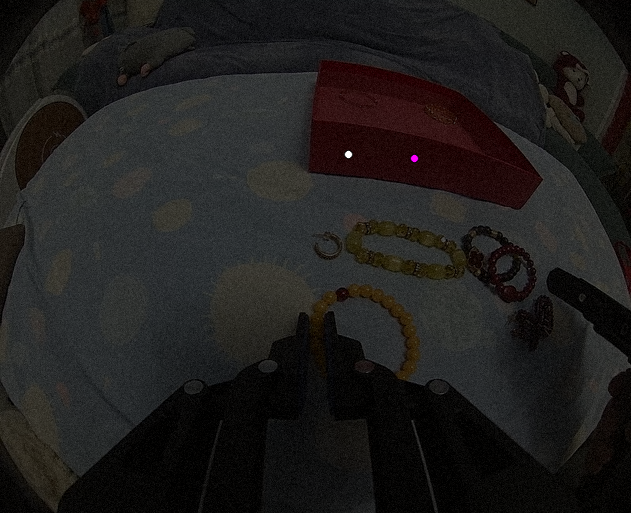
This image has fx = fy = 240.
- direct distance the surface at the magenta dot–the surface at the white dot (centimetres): 5.3
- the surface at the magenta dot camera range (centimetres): 16.9
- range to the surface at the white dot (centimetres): 17.2
